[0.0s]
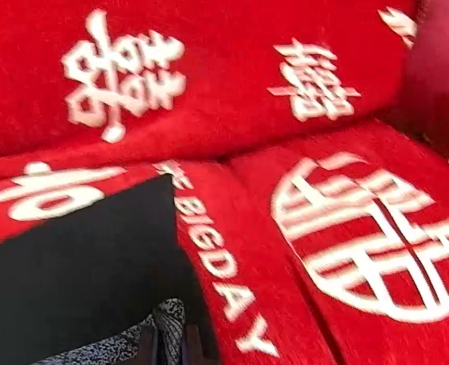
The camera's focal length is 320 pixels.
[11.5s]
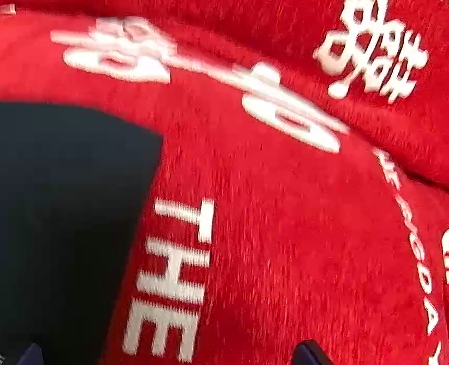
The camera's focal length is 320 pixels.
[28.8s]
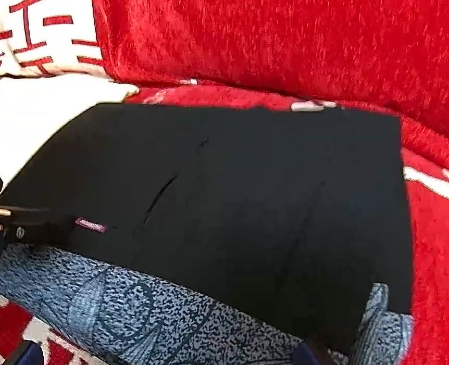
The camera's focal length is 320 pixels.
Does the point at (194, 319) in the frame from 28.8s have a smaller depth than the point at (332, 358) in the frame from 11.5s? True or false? True
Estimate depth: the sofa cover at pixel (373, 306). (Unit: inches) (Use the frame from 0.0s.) Around 12.1 in
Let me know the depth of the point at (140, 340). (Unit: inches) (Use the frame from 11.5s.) Around 6.1 in
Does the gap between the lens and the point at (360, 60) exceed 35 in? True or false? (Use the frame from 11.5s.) False
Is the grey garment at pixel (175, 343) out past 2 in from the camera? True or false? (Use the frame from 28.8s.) True
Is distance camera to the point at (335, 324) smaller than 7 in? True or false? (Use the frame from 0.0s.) False
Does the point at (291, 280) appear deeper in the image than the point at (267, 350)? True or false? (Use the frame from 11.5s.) True
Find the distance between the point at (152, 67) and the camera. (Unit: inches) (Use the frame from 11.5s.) Around 12.9 in
